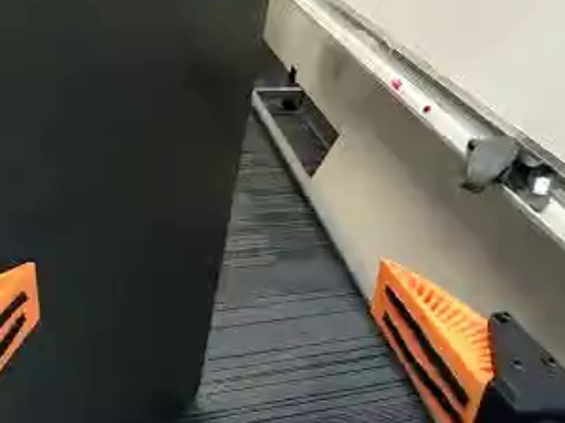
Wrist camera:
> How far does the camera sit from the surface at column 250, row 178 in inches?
70.1 inches
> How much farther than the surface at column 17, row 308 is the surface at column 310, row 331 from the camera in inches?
46.0 inches
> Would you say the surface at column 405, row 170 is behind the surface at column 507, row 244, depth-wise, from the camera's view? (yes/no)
Yes
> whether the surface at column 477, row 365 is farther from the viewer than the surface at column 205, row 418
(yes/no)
No
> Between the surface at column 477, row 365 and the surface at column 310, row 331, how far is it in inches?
48.4 inches
